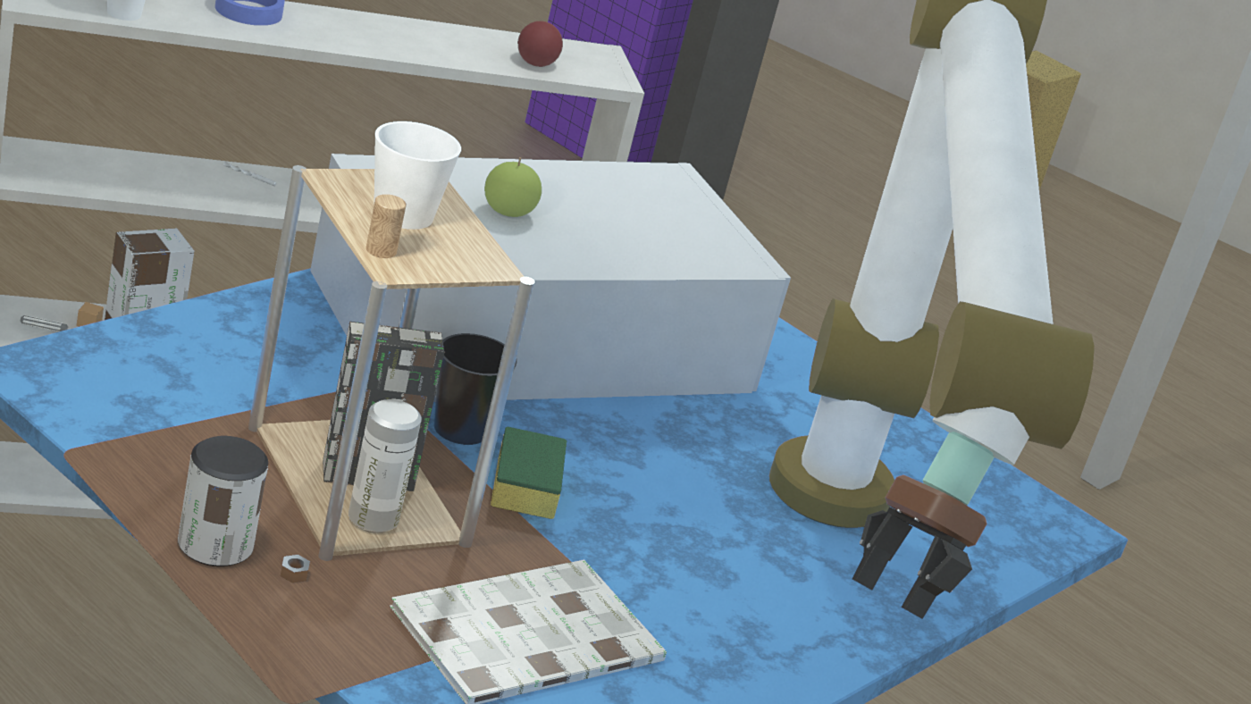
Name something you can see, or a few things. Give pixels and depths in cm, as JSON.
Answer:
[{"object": "sponge", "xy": [529, 473], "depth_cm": 231.5}, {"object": "can", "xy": [222, 500], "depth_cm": 207.1}]

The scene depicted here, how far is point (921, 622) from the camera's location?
91.06 inches

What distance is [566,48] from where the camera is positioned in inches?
128.93

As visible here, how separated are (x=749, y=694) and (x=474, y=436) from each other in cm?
46.4

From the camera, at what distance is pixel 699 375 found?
2608 mm

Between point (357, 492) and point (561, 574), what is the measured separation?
22.4cm

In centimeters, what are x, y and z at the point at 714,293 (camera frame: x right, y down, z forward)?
(10.5, -6.9, 254.8)

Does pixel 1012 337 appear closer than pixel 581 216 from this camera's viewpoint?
Yes

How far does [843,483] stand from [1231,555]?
1900 mm

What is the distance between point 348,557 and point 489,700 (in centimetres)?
24.2

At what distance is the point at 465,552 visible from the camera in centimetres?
223.0

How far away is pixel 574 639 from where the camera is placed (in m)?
2.128

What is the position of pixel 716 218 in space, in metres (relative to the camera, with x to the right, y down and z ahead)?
(0.112, -0.166, 2.683)

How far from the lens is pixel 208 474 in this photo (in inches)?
81.10

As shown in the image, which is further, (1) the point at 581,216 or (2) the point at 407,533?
(1) the point at 581,216

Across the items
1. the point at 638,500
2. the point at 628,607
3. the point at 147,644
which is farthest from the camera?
the point at 147,644

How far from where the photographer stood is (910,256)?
232.6 centimetres

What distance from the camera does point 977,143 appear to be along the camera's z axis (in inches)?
82.56
